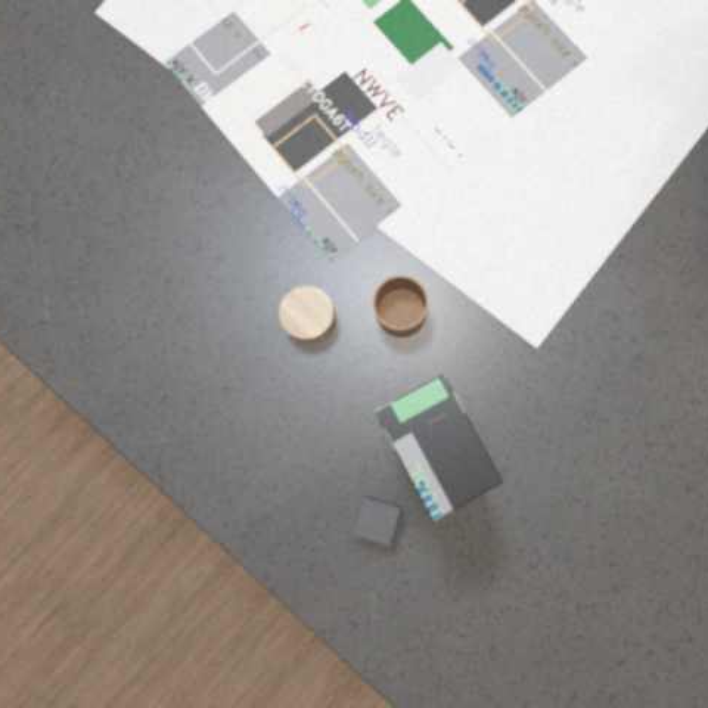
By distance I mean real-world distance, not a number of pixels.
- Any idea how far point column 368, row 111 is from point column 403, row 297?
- 15.1 cm
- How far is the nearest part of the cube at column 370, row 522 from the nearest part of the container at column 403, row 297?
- 11.6 cm
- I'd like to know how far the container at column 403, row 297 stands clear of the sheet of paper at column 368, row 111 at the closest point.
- 4.5 cm
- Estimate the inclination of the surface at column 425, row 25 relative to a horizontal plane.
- 0°
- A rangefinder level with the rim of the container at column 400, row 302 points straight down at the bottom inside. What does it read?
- 3.2 cm
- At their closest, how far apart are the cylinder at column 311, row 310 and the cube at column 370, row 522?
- 11.6 cm
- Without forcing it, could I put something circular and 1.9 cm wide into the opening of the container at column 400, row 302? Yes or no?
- yes
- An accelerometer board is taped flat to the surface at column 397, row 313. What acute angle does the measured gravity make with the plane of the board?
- 90°
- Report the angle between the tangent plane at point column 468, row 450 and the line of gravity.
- 90°
